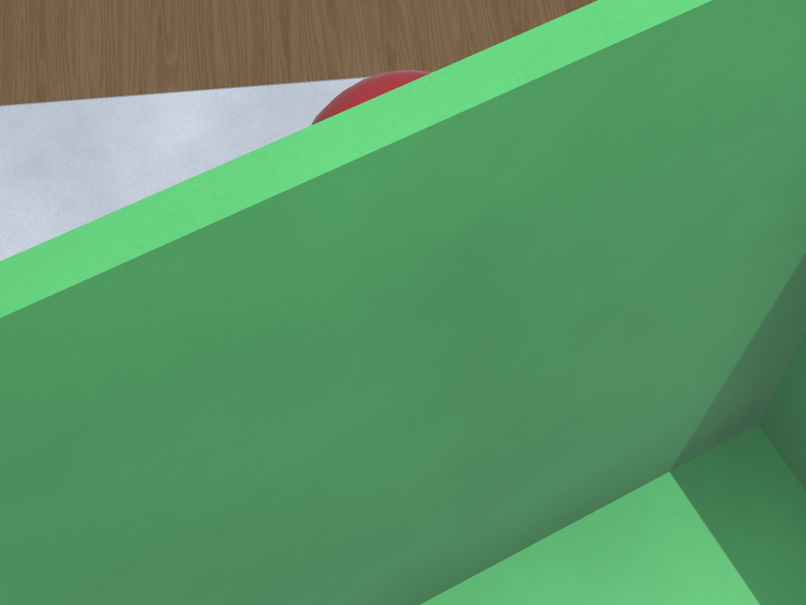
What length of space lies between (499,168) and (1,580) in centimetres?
11.0

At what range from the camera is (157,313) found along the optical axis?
0.209 metres

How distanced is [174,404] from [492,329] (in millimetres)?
66

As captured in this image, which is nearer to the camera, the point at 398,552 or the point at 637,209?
the point at 637,209

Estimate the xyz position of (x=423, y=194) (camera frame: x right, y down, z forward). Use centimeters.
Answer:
(0.3, -1.6, 22.0)

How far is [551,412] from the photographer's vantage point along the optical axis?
32.5cm

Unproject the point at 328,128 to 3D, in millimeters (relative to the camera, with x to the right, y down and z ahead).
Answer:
(-10, -24, 205)

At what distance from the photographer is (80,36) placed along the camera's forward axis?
53.48 inches

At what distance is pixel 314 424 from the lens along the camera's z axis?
267 millimetres

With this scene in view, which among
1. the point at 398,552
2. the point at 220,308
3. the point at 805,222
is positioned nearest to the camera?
the point at 220,308

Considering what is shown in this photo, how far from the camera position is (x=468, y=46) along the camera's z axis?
1.356 m

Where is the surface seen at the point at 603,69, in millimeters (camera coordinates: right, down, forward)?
(29, -34, 217)

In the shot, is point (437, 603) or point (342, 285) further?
point (437, 603)

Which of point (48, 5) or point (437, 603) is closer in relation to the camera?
point (437, 603)

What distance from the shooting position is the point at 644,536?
0.406 meters

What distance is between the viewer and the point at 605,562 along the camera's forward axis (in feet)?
1.318

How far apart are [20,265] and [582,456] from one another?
19.7cm

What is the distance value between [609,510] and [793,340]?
7.2cm

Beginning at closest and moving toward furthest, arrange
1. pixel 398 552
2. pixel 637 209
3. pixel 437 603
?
pixel 637 209, pixel 398 552, pixel 437 603

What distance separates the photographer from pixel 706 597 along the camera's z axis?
0.397m

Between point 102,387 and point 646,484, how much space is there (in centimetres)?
22.7

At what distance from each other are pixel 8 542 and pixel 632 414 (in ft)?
0.539

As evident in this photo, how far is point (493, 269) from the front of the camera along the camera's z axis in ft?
0.827
